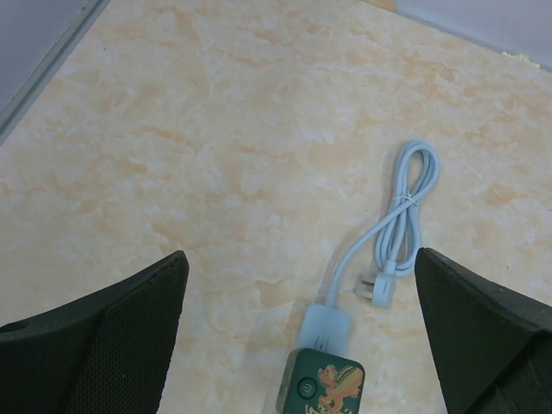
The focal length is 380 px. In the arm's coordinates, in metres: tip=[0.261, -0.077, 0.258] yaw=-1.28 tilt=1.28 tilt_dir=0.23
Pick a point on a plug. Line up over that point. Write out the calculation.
Plug: at (382, 288)
Where the gripper would land: (256, 325)
Gap right in the picture: about 0.121 m
Gap up in the picture: about 0.034 m
Picture right, in the arm's axes = (cos(yaw), sin(yaw)) = (cos(-1.28), sin(-1.28)) = (0.287, -0.958)
Picture up, in the arm's axes = (-sin(yaw), cos(yaw)) = (0.958, 0.287)
Move = gap right * picture right + gap up * picture up = 0.121 * (0.287, -0.958) + 0.034 * (0.958, 0.287) = (0.067, -0.106) m
New position = tip + move = (0.261, -0.077) + (0.067, -0.106) = (0.328, -0.183) m
Distance to move = sqrt(0.067^2 + (-0.106)^2) = 0.125 m
Lined up before moving (within 0.02 m)? 0.125 >= 0.02, so no
